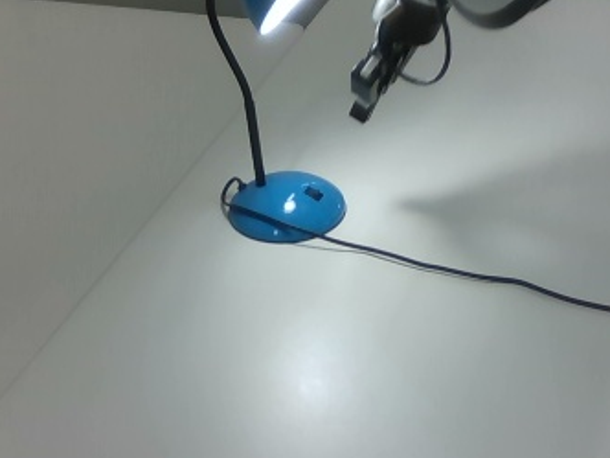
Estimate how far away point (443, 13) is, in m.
1.137
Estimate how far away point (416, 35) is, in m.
1.143
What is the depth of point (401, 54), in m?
1.177
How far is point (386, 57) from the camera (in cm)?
116.0
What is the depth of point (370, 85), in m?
1.165
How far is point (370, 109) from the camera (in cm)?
124.4
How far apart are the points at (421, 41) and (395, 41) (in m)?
0.027
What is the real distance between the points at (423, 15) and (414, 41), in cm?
3.2
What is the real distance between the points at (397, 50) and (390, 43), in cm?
2.7
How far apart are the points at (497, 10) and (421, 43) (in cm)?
18.8
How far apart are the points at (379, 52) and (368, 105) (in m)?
0.087
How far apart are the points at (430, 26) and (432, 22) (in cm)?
0.5
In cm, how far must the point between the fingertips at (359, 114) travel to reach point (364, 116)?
1.3
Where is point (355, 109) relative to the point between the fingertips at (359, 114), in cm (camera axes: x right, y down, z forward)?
-0.5, -0.3, -1.8
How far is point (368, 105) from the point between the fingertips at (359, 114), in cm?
2.8
